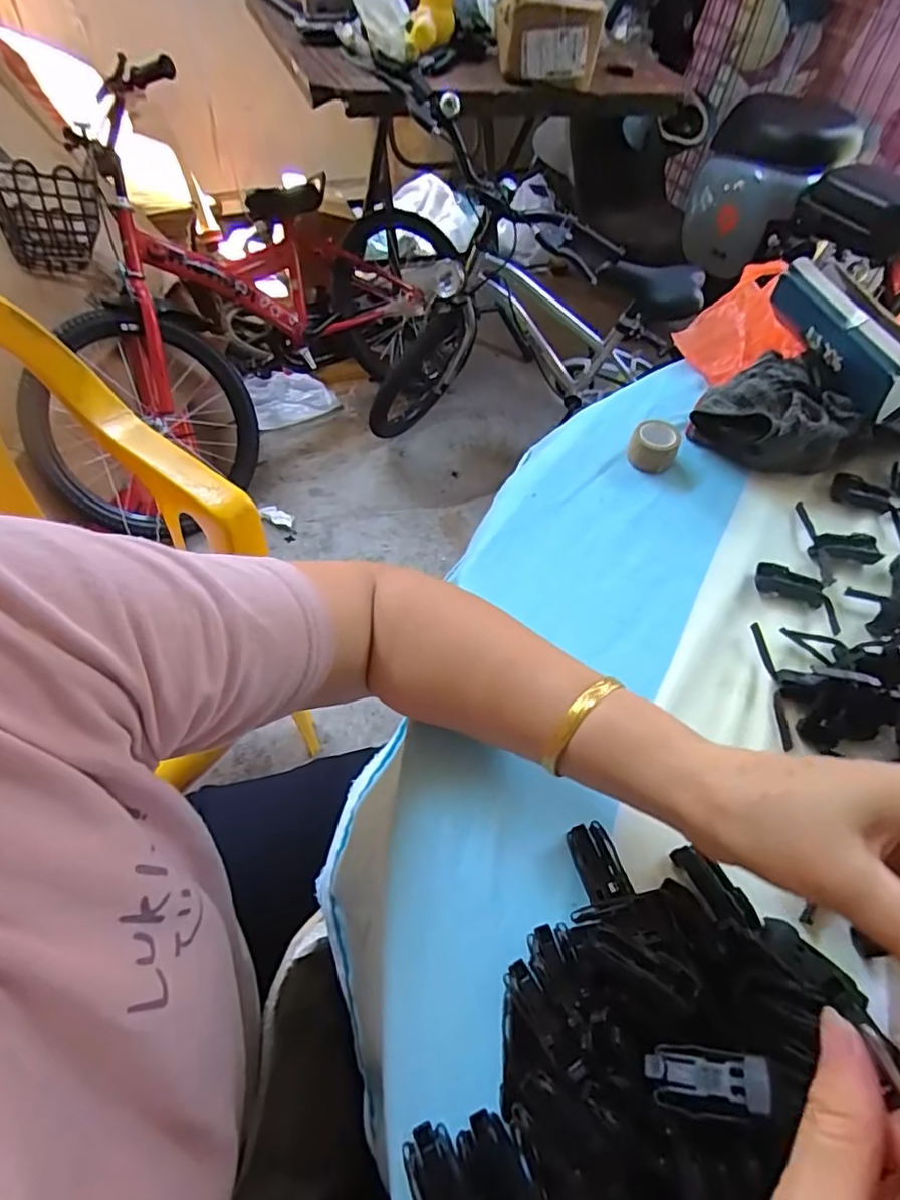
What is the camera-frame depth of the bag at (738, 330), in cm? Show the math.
Edges: (786, 263), (707, 384)
Real span across the view ~ 14.0 cm
Span in pixels = sqrt((786 - 707)**2 + (384 - 263)**2) = 145 px
Focal length ~ 600 px
Distance = focal length * real span / span in pixels = 600 * 14.0 / 145 = 57.9 cm
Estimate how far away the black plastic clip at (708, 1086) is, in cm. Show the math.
Edges: (644, 1076), (772, 1088)
Real span across the view ~ 4.8 cm
Span in pixels = sqrt((772 - 644)**2 + (1088 - 1076)**2) = 129 px
Distance = focal length * real span / span in pixels = 600 * 4.8 / 129 = 22.3 cm
